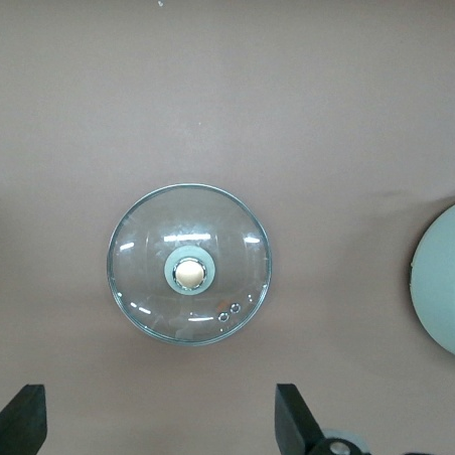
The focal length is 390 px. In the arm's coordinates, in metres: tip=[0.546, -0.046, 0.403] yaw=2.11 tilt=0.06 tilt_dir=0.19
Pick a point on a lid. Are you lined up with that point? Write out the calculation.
Lid: pixel (188, 256)
Spot straight below the gripper: (184, 252)
Gap right in the image ~ 0.005 m
Gap up in the image ~ -0.004 m
Image right, in the arm's axes = (cos(yaw), sin(yaw)) = (cos(2.11), sin(2.11)) = (-0.513, 0.858)
Image up, in the arm's axes = (-sin(yaw), cos(yaw)) = (-0.858, -0.513)
Move = gap right * image right + gap up * image up = 0.005 * (-0.513, 0.858) + (-0.004) * (-0.858, -0.513) = (0.001, 0.006) m
Target = tip + move = (0.546, -0.046) + (0.001, 0.006) = (0.547, -0.040) m
Distance to move = sqrt(0.001**2 + 0.006**2) = 0.006 m
Lined up (within 0.02 m)? 0.006 < 0.02, so yes
